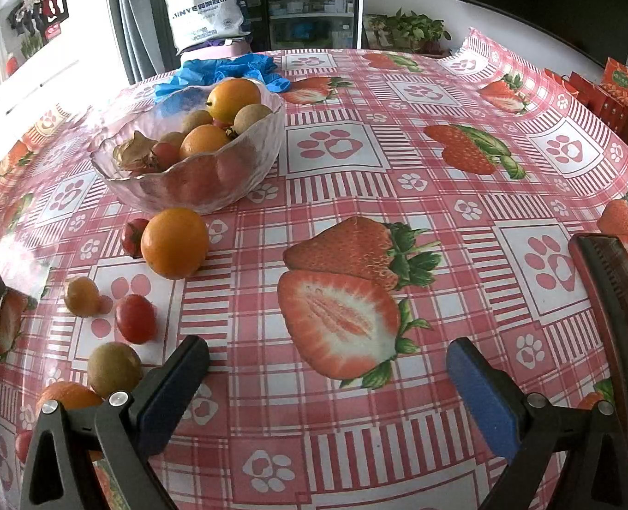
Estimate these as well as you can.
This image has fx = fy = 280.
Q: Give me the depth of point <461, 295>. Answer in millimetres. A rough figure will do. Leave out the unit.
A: 133
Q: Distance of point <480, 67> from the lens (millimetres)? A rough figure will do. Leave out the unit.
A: 333
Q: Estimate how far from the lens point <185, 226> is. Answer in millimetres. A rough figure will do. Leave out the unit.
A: 134
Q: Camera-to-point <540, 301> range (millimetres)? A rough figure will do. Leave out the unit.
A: 126
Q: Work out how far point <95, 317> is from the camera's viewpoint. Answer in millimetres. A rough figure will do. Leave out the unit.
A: 135
